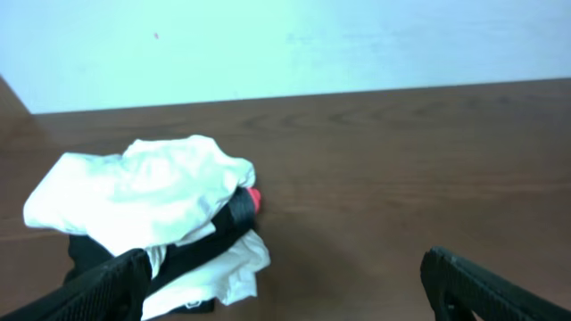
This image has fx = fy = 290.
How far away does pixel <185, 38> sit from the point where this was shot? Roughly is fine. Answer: 0.60 m.
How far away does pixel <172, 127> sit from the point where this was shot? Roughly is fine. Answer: 0.64 m.
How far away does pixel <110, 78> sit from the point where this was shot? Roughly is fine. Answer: 0.64 m.
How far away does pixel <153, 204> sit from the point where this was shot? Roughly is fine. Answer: 0.31 m.
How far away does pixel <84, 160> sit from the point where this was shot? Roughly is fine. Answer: 0.35 m.
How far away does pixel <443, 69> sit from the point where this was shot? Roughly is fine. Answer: 0.72 m.
